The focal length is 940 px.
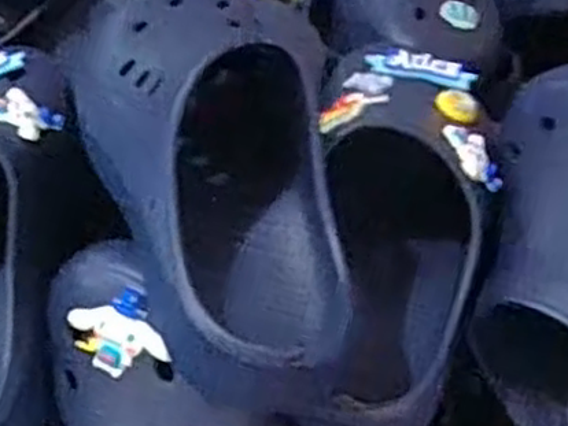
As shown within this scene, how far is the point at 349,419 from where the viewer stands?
1.415 ft

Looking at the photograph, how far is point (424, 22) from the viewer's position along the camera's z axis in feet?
2.27

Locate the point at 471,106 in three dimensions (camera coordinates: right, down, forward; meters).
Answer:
(0.110, -0.063, 0.565)

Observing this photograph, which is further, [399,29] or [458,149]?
[399,29]

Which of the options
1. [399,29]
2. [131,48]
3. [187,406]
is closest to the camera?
[187,406]

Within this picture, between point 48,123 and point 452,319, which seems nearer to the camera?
point 452,319

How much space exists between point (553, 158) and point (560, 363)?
11.0 cm

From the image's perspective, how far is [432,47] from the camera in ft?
2.27

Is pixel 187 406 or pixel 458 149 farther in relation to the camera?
pixel 458 149

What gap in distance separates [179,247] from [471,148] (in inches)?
7.90

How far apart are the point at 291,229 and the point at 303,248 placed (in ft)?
0.04

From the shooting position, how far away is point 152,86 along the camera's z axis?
0.45m

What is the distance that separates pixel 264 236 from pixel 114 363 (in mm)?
95

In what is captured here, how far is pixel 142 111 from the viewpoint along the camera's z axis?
44.6 centimetres

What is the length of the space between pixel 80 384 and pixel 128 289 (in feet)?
0.18

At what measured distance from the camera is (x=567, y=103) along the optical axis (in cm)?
52.8

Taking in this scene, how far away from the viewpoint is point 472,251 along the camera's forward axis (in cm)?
48.1

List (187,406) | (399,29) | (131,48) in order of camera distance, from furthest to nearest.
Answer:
1. (399,29)
2. (131,48)
3. (187,406)

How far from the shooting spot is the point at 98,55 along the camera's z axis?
493 mm

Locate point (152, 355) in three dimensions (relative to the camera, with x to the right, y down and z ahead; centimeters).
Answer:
(-6.2, 6.8, 44.1)

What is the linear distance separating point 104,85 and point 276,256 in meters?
0.13

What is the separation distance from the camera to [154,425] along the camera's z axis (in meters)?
0.44

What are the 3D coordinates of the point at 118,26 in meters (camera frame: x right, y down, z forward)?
(-0.089, -0.101, 0.506)
